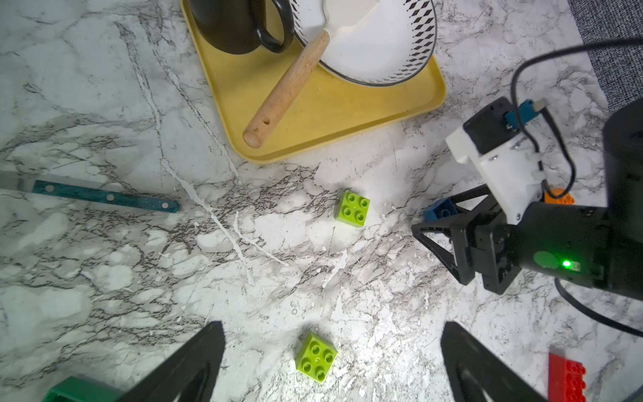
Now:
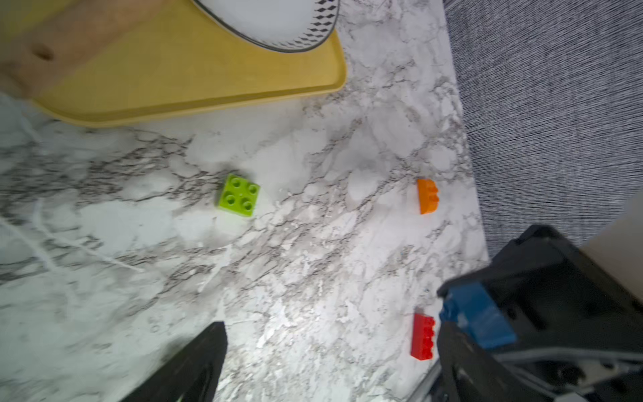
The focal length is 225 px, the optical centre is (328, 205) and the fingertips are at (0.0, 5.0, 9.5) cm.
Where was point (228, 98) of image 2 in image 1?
[344, 131]
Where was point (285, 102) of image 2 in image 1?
[387, 126]
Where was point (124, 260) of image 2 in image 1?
[277, 256]
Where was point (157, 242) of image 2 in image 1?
[296, 245]
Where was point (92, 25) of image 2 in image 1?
[282, 99]
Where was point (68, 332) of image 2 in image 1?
[247, 303]
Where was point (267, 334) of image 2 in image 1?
[376, 337]
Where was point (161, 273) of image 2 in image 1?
[299, 268]
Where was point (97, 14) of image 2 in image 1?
[284, 92]
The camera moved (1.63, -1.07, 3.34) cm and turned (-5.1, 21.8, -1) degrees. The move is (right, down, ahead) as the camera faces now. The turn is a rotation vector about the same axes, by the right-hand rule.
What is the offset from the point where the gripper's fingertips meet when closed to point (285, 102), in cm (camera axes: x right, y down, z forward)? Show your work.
Same point in image 1: (387, 126)
Lens distortion: small
With the camera's turn undone = (387, 126) rotated by (5.1, -21.8, 1) degrees = (302, 105)
Parallax in x = 302 − 285 = 17 px
Pixels from centre = 302 − 328 = -26 px
Depth = (focal length × move right − pixels from centre × move ahead) / parallax = (225 × 1.63 − (-26) × 3.34) / 17 = (366.75 − (-86.84)) / 17 = 453.59 / 17 = 26.7 cm
Right of the camera ≈ -5.2 cm
Down from the camera ≈ -11.5 cm
Offset = (right, down, depth) − fingertips = (-5.2, -11.5, 26.7) − (0.0, 5.0, 9.5) = (-5.2, -16.5, 17.2) cm
Between the fingers? no
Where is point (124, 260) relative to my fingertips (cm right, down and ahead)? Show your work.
Same point in image 1: (277, 256)
Lens distortion: small
With the camera's turn undone = (277, 256) rotated by (5.1, -21.8, 1) degrees = (174, 241)
Parallax in x = 174 − 124 = 50 px
Pixels from centre = 174 − 328 = -154 px
Depth = (focal length × move right − pixels from centre × move ahead) / parallax = (225 × 1.63 − (-154) × 3.34) / 50 = (366.75 − (-514.36)) / 50 = 881.11 / 50 = 17.6 cm
Right of the camera ≈ -16.0 cm
Down from the camera ≈ 4.0 cm
Offset = (right, down, depth) − fingertips = (-16.0, 4.0, 17.6) − (0.0, 5.0, 9.5) = (-16.0, -1.0, 8.1) cm
Between the fingers? no
